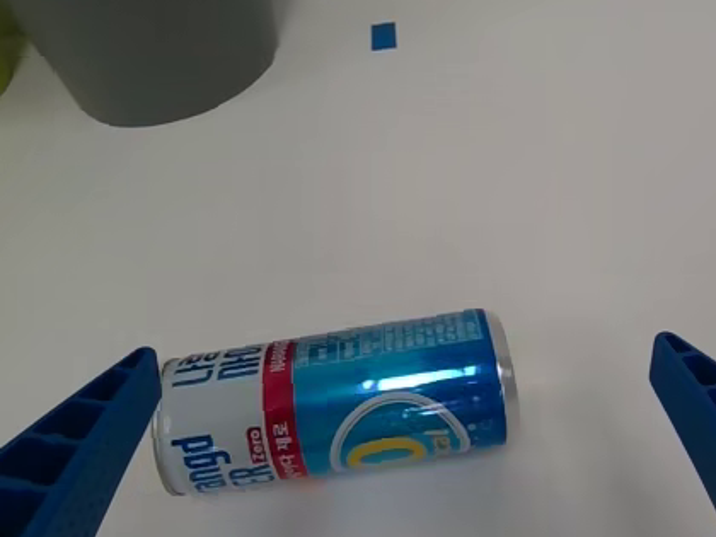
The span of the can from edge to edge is 5 cm.
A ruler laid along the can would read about 13 cm.
